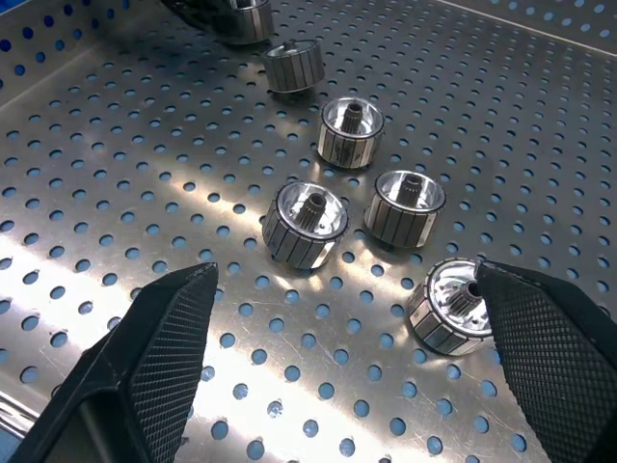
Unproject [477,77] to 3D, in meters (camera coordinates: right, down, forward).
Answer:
(0.145, -0.125, 0.313)

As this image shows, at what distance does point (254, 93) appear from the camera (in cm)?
27.3

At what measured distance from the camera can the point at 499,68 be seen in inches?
12.72

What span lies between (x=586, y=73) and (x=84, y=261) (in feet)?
1.377

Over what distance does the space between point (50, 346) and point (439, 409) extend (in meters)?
0.173

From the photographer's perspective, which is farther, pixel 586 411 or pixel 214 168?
pixel 214 168

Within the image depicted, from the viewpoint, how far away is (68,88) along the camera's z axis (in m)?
0.256

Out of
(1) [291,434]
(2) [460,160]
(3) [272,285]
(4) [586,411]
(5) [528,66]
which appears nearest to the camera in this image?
(4) [586,411]

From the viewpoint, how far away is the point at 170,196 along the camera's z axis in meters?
0.215

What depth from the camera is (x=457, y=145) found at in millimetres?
267

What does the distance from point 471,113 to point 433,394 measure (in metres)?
0.211

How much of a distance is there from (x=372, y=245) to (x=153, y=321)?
15.8 cm

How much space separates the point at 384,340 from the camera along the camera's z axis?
0.596 ft

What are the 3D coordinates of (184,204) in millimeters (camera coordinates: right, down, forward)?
(-66, -14, 213)

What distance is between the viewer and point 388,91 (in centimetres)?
29.1

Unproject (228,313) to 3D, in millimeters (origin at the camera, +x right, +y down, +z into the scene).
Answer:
(-35, 40, 181)

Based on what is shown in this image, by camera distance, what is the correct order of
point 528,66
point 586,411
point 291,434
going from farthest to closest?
point 528,66 → point 291,434 → point 586,411

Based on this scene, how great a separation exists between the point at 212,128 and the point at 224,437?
0.592 feet

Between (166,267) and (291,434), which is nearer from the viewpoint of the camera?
(291,434)

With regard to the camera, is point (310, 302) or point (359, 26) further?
point (359, 26)

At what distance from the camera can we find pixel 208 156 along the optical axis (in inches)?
9.26

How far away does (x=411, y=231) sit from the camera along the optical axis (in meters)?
0.194

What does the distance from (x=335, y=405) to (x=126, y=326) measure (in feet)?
0.399
